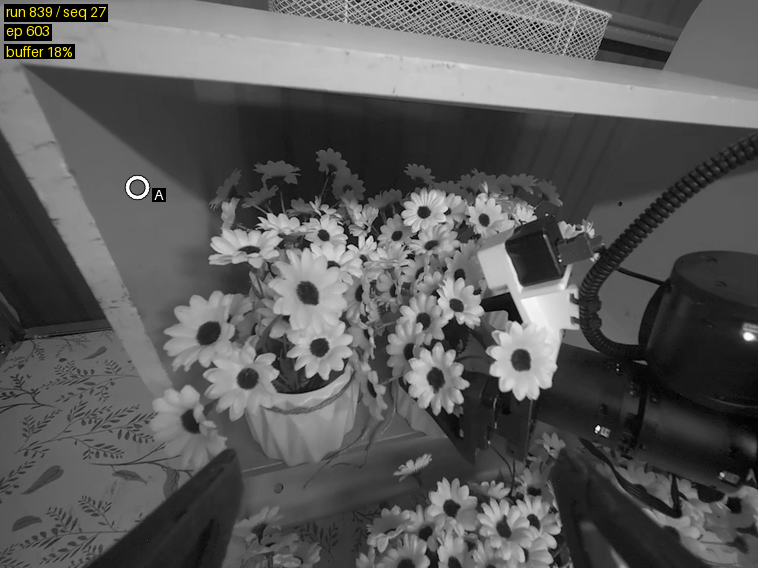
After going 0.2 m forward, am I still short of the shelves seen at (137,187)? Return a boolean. False
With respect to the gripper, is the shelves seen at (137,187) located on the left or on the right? Left
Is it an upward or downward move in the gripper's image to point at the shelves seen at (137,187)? Up
